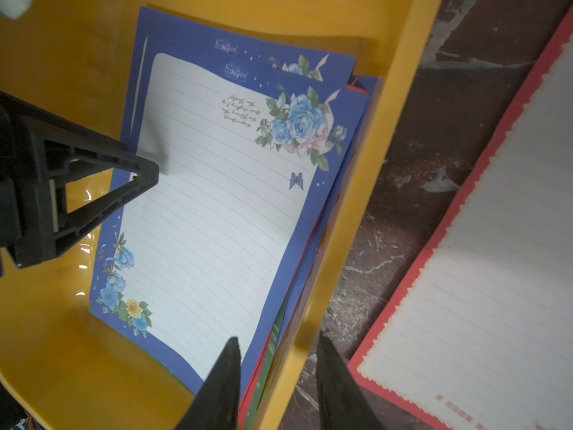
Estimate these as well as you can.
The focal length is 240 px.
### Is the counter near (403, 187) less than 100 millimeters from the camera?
no

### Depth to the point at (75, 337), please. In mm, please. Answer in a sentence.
It's 231 millimeters away.

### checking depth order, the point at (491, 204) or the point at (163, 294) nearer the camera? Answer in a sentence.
The point at (491, 204) is closer to the camera.

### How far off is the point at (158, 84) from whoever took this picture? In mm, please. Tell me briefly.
Approximately 174 millimeters.

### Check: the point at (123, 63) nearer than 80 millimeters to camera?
no

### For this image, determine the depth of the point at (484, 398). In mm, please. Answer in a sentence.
Its depth is about 155 millimeters.

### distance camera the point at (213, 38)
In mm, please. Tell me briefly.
Roughly 156 millimeters from the viewpoint.

